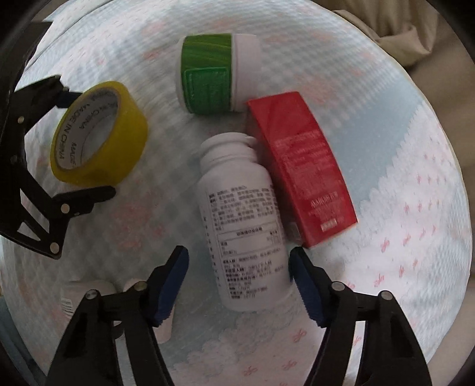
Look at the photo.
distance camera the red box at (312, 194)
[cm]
About 9.0 centimetres from the camera.
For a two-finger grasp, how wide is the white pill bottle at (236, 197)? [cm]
Best guess: 4.1 centimetres.
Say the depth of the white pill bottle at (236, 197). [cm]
Somewhere near 9.1 centimetres.
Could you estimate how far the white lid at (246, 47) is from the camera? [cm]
Depth: 8.2 centimetres.
